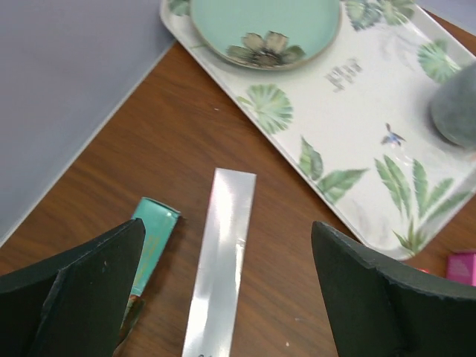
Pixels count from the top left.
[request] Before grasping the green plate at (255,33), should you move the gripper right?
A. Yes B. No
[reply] A.
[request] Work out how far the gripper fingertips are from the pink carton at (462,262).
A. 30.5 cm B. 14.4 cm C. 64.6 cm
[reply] A.
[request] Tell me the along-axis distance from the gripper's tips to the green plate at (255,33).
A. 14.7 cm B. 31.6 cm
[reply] B.
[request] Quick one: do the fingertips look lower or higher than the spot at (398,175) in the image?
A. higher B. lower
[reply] B.
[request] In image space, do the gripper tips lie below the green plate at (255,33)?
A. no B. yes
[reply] B.
